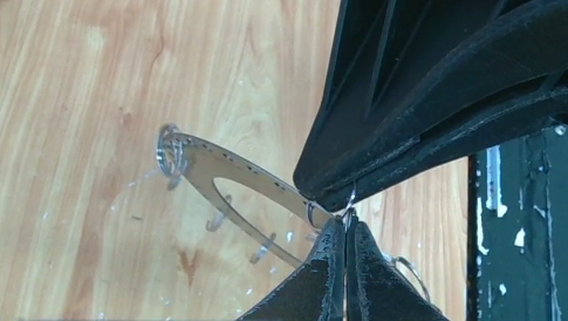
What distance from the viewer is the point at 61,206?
1.153 ft

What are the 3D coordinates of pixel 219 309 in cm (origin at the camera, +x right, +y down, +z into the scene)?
(-4.2, 10.0, 34.3)

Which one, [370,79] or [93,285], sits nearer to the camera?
[370,79]

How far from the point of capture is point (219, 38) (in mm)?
401

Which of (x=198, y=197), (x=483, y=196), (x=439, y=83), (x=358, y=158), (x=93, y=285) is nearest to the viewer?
(x=439, y=83)

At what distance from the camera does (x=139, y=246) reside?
35.0cm

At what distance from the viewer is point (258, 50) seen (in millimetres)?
402

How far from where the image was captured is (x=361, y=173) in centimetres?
14.9

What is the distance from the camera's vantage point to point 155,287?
34.3cm

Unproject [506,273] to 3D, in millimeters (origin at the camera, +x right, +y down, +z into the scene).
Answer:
(173, 88, 374)

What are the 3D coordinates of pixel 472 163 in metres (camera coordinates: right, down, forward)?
(0.155, 0.002, 0.400)

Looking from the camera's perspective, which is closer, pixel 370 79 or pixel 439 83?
pixel 439 83

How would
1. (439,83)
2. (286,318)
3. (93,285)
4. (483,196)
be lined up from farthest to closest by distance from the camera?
(483,196), (93,285), (439,83), (286,318)

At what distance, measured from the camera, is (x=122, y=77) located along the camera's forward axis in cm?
38.2

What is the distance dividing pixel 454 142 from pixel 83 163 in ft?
0.949

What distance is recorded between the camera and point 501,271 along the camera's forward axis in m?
0.374

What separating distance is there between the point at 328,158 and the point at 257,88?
0.813 feet

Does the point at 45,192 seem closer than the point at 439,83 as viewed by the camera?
No

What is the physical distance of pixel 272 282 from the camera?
1.155 ft

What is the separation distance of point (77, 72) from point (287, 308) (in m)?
0.340

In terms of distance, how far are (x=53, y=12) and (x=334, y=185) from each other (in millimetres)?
318

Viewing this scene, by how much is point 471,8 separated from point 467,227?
0.957 ft

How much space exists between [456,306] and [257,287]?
14.8 centimetres
